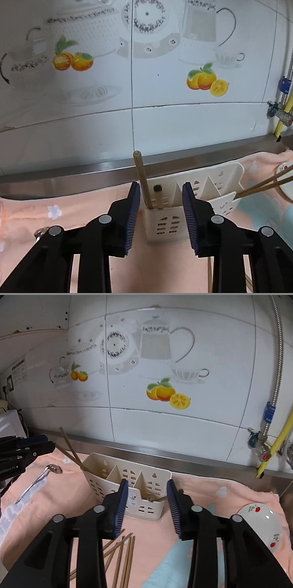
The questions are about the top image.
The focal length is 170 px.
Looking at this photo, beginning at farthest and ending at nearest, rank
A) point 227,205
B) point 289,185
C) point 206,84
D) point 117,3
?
point 289,185
point 206,84
point 227,205
point 117,3

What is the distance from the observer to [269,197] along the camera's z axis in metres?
0.375

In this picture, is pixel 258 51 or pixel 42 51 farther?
pixel 258 51

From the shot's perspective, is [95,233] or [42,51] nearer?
[95,233]

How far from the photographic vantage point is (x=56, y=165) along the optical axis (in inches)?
12.59

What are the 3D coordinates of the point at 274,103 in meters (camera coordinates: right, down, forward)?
(0.351, -0.121, 0.361)

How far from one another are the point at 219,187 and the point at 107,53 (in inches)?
12.87

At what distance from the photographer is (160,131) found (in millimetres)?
335

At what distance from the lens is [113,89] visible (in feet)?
0.867

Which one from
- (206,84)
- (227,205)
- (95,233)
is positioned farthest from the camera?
(206,84)

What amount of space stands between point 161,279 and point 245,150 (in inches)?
14.85

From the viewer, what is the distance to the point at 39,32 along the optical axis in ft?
0.570

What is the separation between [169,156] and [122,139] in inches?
4.23

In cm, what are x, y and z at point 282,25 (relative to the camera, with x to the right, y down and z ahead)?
(32.0, -29.9, 22.6)

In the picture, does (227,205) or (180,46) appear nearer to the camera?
(180,46)

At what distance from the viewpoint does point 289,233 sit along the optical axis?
269mm

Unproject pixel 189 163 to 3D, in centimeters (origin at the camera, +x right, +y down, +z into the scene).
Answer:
(9.7, 3.8, 37.0)

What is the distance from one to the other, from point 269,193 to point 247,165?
116 mm

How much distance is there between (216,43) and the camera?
0.249 meters

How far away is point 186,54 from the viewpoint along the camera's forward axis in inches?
10.00

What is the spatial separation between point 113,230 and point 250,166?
48.7 centimetres

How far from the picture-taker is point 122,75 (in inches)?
10.01

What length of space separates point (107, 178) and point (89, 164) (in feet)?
0.151
